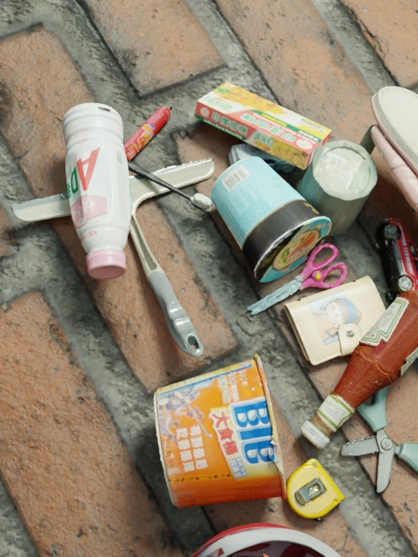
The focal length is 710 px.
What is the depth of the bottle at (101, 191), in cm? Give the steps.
Edge pixels: (90, 102), (106, 279)
True size across the view ≈ 19.5 cm
Apparent size = sqrt((106 - 90)^2 + (279 - 102)^2) = 178 px
Depth = focal length * true size / apparent size = 710 * 19.5 / 178 = 77.8 cm
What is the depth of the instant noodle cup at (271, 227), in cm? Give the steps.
Edge pixels: (216, 179), (305, 260)
True size across the view ≈ 14.2 cm
Apparent size = sqrt((305 - 216)^2 + (260 - 179)^2) = 120 px
Depth = focal length * true size / apparent size = 710 * 14.2 / 120 = 84.0 cm
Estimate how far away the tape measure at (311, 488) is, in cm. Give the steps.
Edge pixels: (294, 470), (327, 513)
True size across the view ≈ 5.9 cm
Apparent size = sqrt((327 - 294)^2 + (513 - 470)^2) = 54 px
Depth = focal length * true size / apparent size = 710 * 5.9 / 54 = 77.6 cm
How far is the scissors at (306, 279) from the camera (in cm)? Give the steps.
Edge pixels: (251, 316), (333, 244)
True size across the view ≈ 13.1 cm
Apparent size = sqrt((333 - 251)^2 + (316 - 244)^2) = 109 px
Depth = focal length * true size / apparent size = 710 * 13.1 / 109 = 85.3 cm
